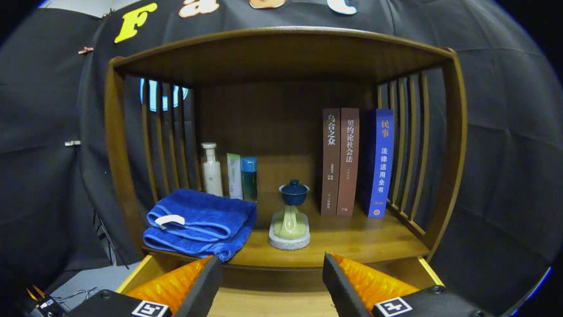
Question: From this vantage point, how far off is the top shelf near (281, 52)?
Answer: 12 in.

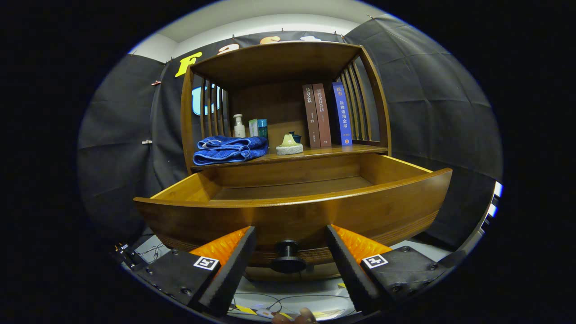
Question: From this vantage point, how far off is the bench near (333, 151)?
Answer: 13 in.

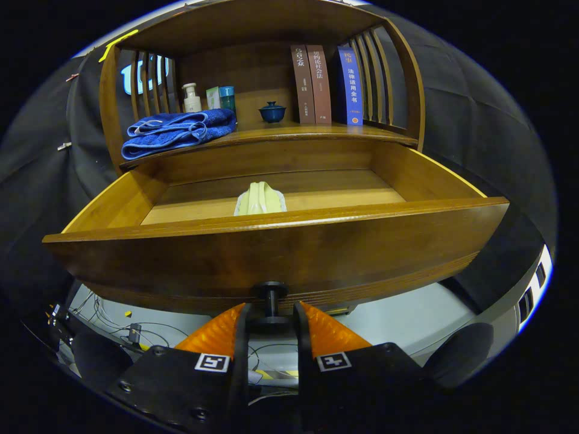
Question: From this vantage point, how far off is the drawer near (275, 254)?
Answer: 4 in.

